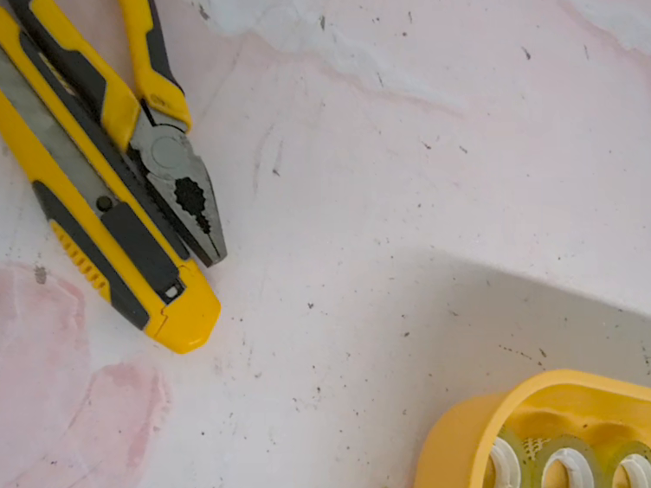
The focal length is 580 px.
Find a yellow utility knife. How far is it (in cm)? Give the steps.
Pixel: (102, 212)
Endpoints: (25, 170), (95, 123)
Span in the image = sqrt((95 - 25)**2 + (170 - 123)**2) = 84 px
True span ~ 2.9 cm
Depth = focal length * true span / span in the image = 580 * 2.9 / 84 = 20.0 cm
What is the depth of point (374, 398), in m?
0.275
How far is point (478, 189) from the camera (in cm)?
31.2
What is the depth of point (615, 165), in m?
0.360
